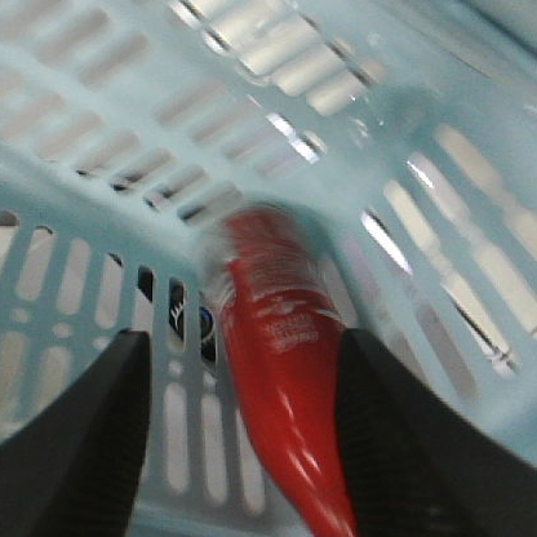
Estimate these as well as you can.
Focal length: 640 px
the pale blue basket @ (58,97) lateral side = left
fingertip plane to the pale blue basket @ (58,97) (cm) = 20
